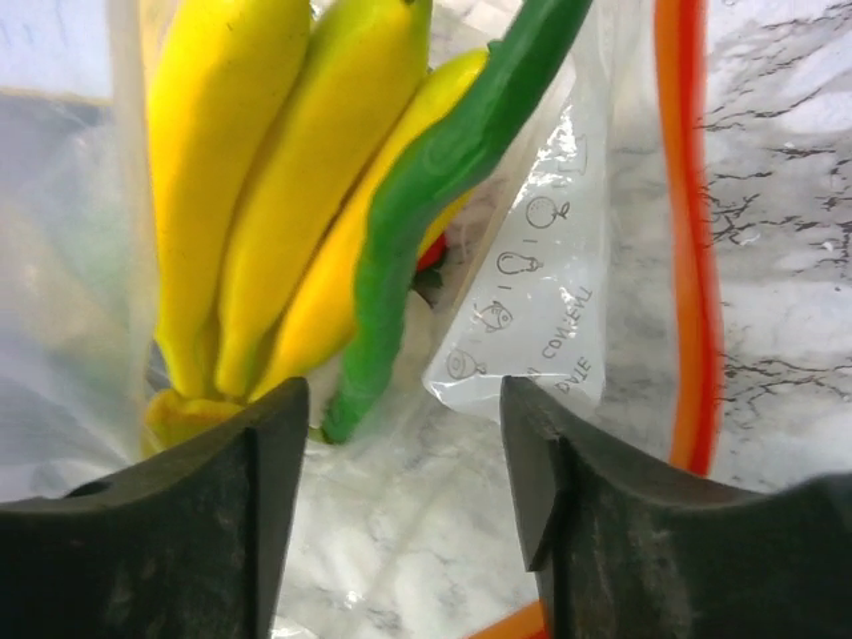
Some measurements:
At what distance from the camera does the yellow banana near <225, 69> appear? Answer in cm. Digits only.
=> 12.7
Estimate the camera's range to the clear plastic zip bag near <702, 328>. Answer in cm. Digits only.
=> 18.0
